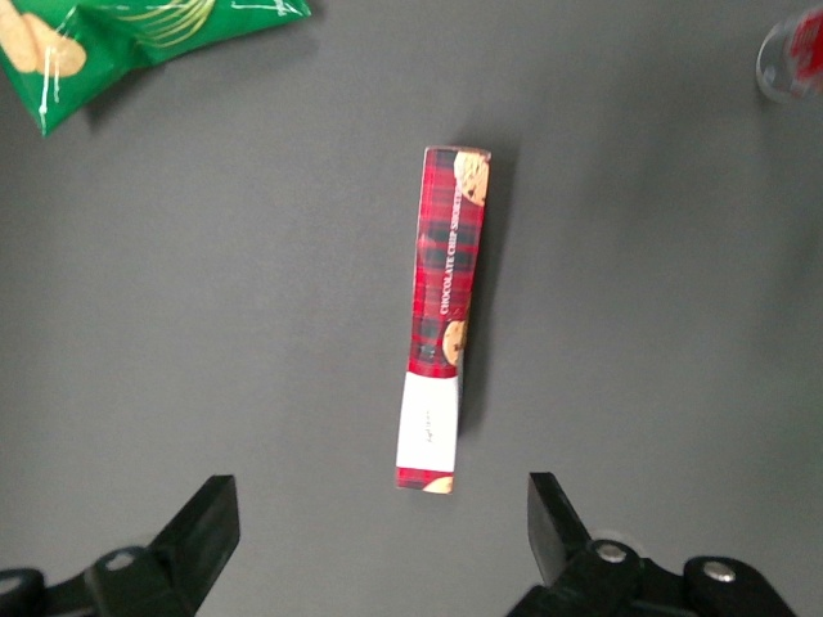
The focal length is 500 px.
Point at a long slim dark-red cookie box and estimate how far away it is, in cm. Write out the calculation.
Position in the image: (441, 318)
Endpoints: (424, 489), (458, 148)
Size in the image = √((458 − 424)² + (489 − 148)²) = 343 px
Physical size ≈ 23.2 cm
Distance from the camera = focal length × physical size ÷ size in the image = 500 × 23.2 ÷ 343 = 33.8 cm
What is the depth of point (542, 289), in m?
0.399
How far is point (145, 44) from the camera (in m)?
0.340
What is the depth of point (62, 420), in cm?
45.6
